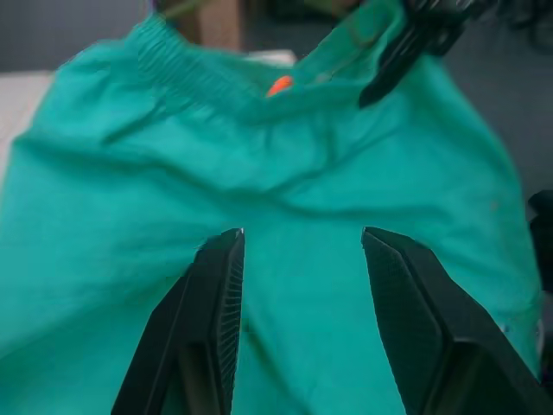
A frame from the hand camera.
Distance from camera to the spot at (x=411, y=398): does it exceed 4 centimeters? yep
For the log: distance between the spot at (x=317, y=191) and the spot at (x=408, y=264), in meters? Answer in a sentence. The segment joining the spot at (x=317, y=191) and the spot at (x=408, y=264) has a length of 0.176 meters.
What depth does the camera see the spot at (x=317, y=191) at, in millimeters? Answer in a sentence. From the viewpoint of this photo, the spot at (x=317, y=191) is 249 millimeters away.
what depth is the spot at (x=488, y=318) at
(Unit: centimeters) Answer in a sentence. Relative to the camera, the spot at (x=488, y=318) sits at a depth of 6.4 centimeters.
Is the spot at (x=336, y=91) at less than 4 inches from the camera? nope
